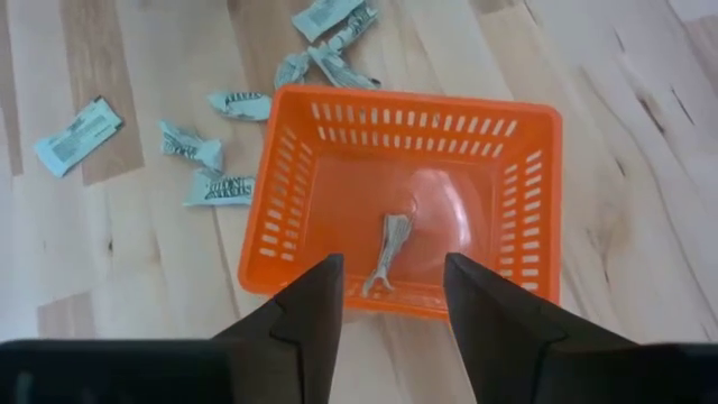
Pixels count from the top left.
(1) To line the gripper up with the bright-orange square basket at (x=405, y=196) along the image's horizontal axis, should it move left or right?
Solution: right
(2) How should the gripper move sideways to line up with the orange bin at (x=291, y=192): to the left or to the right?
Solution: left
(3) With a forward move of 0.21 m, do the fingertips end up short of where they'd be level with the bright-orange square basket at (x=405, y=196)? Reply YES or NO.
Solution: NO
